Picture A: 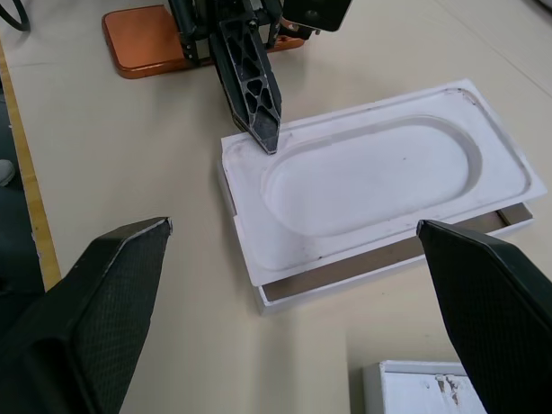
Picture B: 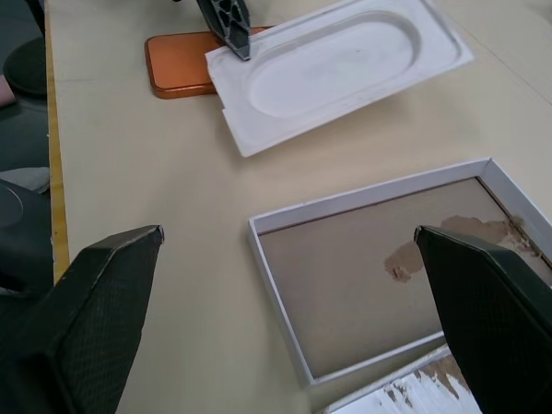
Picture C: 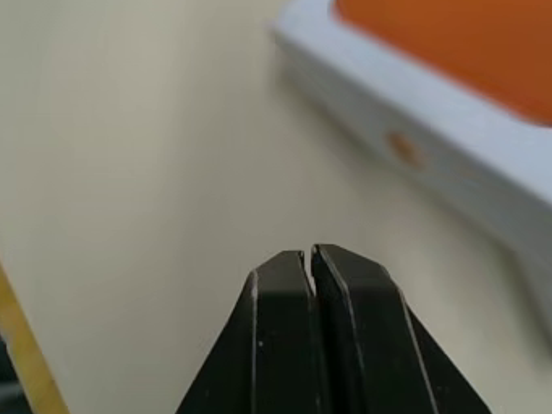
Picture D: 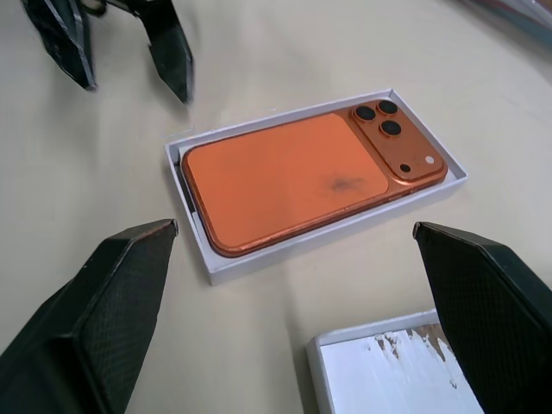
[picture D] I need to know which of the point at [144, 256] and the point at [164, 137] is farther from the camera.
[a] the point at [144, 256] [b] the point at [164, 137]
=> [b]
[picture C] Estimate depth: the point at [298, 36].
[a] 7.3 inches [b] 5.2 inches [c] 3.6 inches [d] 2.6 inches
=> [b]
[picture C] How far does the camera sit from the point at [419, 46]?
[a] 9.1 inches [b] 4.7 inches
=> [b]
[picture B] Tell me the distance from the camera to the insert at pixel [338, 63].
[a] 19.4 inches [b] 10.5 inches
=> [b]
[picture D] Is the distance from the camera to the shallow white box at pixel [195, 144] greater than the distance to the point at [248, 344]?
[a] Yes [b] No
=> [a]
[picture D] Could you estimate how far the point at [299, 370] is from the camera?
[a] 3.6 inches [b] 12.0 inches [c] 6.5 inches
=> [c]
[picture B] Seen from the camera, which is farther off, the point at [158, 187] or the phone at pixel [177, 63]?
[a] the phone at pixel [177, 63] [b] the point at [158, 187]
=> [a]
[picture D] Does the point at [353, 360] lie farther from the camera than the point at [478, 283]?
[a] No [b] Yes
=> [b]
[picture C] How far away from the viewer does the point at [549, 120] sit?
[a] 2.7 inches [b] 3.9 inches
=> [b]
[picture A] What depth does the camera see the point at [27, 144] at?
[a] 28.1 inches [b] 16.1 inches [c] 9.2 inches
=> [c]
